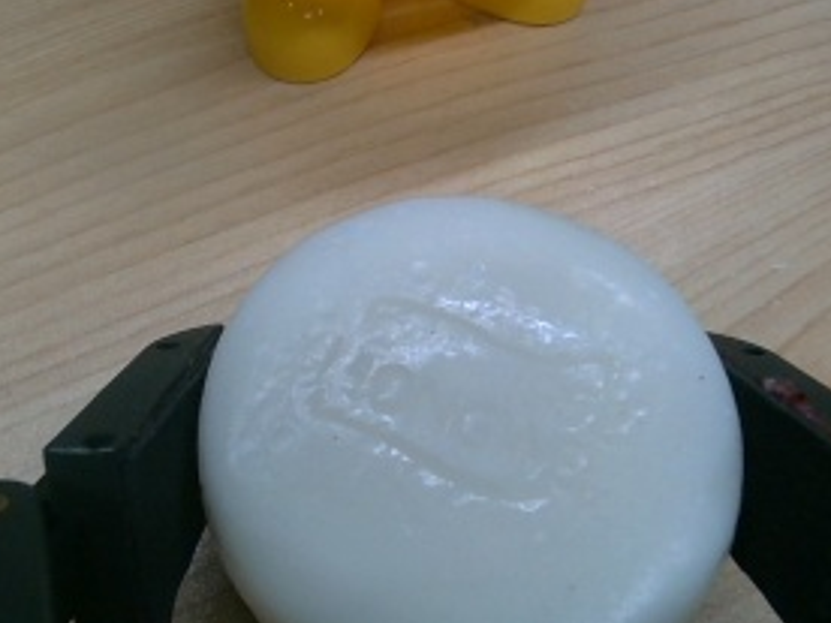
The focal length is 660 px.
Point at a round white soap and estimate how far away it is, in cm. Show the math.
Location: (471, 428)
Opposite edges: (203, 445), (739, 445)
Size in the image = 739 − 203 = 536 px
True size ≈ 6.1 cm
Depth = focal length × true size / size in the image = 660 × 6.1 / 536 = 7.5 cm
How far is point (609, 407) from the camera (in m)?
0.07
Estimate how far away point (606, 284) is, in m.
0.08
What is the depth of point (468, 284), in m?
0.08
